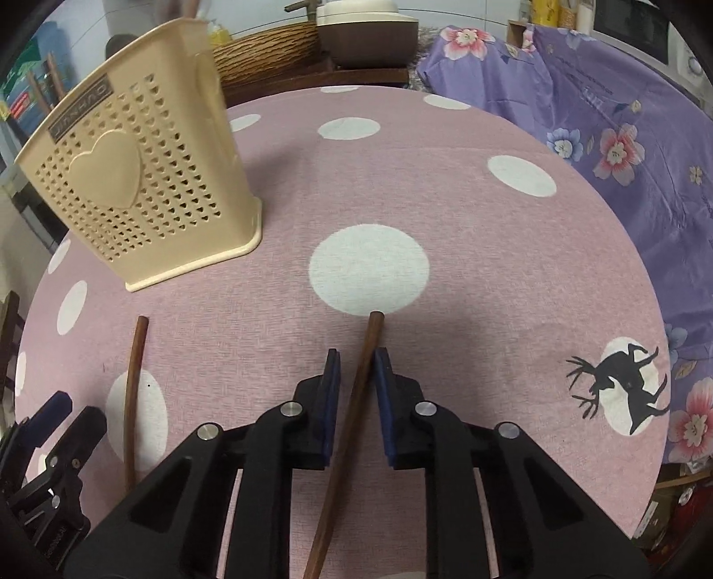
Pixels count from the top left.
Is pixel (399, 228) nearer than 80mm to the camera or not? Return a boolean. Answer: False
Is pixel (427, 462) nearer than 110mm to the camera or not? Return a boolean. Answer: True
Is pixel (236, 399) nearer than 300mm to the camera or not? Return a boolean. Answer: True
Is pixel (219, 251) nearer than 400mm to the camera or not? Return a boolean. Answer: True
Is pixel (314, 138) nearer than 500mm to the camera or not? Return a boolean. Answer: True
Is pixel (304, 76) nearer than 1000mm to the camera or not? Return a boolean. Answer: True
